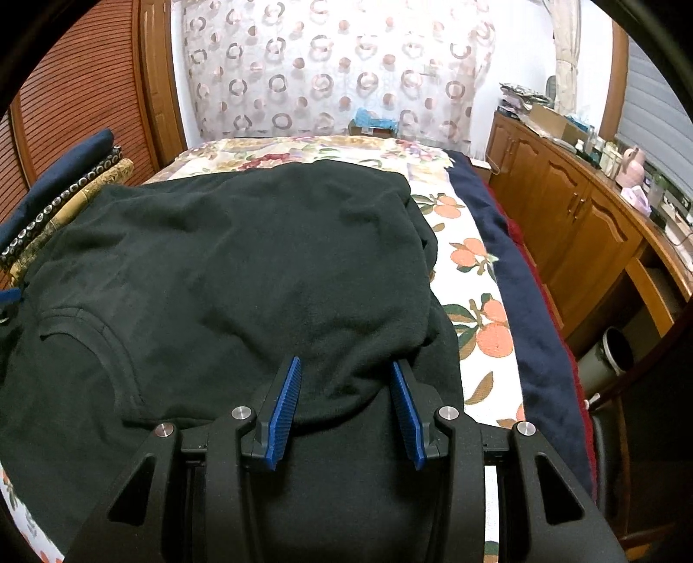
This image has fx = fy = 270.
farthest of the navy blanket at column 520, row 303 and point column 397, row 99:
point column 397, row 99
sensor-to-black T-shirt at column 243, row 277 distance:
16 centimetres
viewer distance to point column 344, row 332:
13 centimetres
